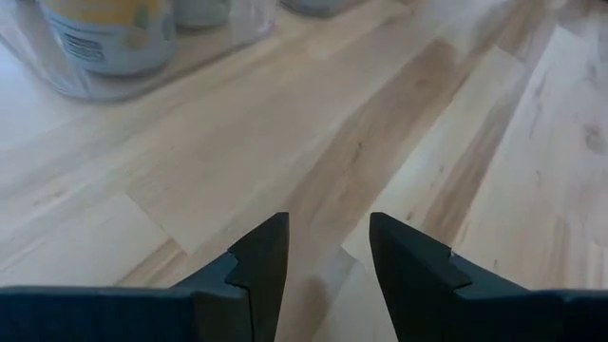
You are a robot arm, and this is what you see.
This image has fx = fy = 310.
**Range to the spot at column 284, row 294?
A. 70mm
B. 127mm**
B

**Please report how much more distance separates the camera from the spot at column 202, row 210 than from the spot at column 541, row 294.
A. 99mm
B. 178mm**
A

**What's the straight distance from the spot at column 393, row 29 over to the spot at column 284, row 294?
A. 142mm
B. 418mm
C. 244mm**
C

